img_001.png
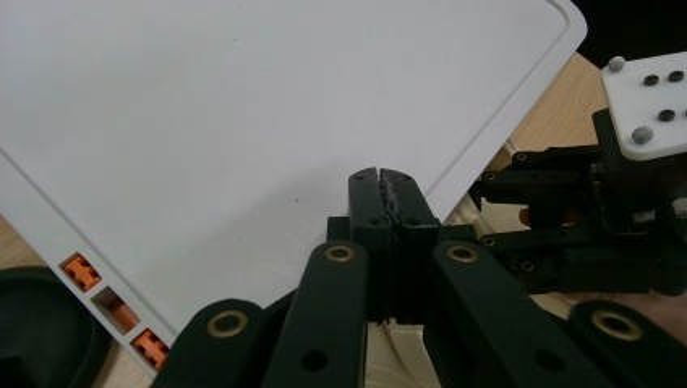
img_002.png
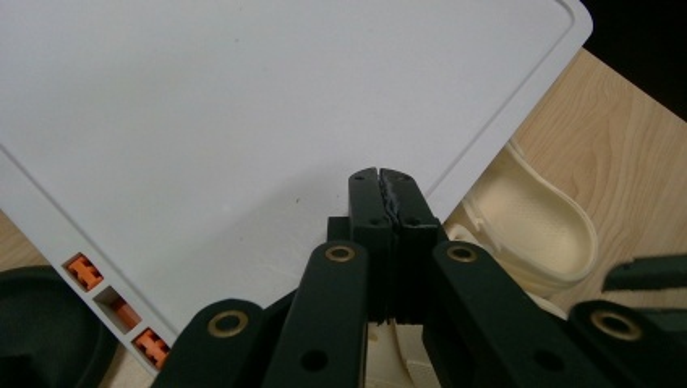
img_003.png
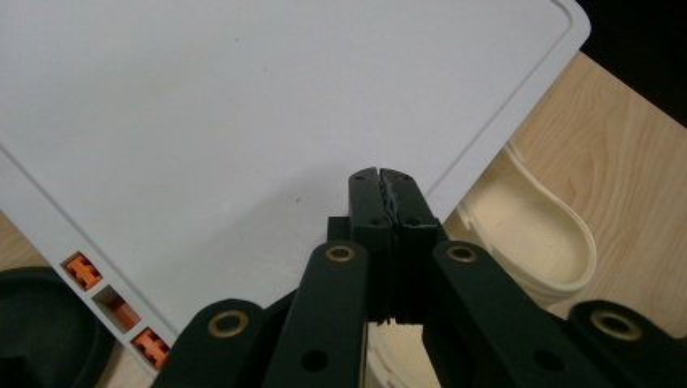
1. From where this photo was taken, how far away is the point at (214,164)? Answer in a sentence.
As far as I can tell, the point at (214,164) is 11.0 centimetres from the camera.
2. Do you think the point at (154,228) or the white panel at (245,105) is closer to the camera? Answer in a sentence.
Looking at the point at (154,228) and the white panel at (245,105), what sits nearer the lens is the point at (154,228).
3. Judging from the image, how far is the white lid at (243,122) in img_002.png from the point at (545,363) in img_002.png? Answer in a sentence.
As the crow flies, the white lid at (243,122) in img_002.png to the point at (545,363) in img_002.png is 10.5 centimetres.
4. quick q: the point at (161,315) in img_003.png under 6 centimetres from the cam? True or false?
False.
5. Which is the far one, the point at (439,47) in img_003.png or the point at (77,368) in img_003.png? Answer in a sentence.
Checking the point at (439,47) in img_003.png against the point at (77,368) in img_003.png, the farther from the camera turns out to be the point at (77,368) in img_003.png.
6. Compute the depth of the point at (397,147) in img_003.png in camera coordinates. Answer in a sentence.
The point at (397,147) in img_003.png lies at roughly 12.6 centimetres from the camera.
